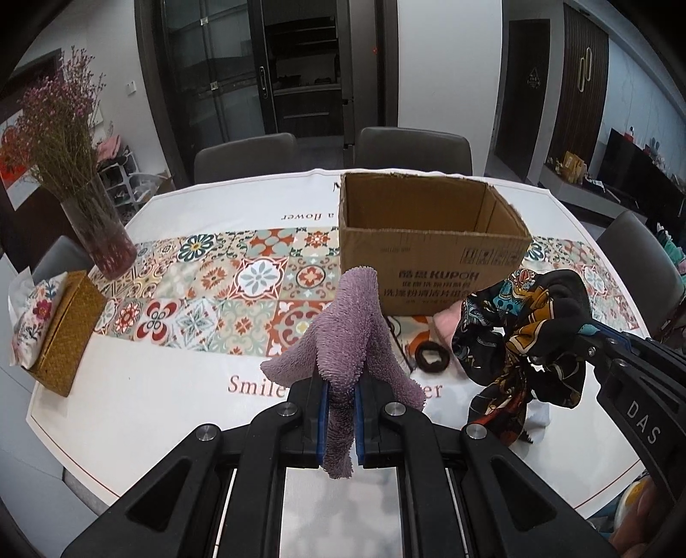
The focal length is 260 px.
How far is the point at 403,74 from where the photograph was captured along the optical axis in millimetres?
1030

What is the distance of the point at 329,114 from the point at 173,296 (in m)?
3.369

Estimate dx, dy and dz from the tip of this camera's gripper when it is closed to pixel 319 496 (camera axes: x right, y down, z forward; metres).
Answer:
(-0.022, 0.190, 0.095)

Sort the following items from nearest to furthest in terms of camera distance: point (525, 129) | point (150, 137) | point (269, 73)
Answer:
point (269, 73), point (150, 137), point (525, 129)

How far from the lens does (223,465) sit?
0.202ft

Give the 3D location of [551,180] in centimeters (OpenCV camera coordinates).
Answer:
(206.2, -108.4, 178.4)

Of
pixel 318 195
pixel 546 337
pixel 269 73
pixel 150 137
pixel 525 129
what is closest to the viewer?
pixel 546 337

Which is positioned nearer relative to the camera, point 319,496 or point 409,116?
point 319,496

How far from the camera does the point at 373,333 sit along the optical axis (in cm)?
11.6

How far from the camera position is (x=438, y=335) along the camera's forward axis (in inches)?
12.92

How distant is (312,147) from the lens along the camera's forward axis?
9.540 feet

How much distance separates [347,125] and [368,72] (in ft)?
1.367

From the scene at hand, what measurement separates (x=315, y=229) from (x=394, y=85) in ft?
3.906

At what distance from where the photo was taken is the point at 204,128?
1.399 metres

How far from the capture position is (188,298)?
0.425 meters

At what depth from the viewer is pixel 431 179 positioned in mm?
355

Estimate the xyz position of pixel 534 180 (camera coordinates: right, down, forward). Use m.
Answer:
(2.150, -1.237, 2.133)

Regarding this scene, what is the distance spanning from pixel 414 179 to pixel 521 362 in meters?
0.309

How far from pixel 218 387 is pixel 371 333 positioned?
0.960 ft

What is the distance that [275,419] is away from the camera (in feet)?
0.240

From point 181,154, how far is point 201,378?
1908 millimetres

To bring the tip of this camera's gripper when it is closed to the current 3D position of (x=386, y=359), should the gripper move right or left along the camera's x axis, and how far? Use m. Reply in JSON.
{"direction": "right", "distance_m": 0.022}

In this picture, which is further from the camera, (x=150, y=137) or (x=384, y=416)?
(x=150, y=137)

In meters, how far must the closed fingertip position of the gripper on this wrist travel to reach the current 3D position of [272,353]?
0.244

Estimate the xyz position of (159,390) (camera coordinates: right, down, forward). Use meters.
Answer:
(-0.271, 0.147, 0.309)

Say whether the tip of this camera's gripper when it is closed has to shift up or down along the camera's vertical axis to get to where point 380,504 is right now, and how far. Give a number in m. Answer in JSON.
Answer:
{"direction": "down", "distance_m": 0.195}

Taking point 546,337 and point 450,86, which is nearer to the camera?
point 546,337
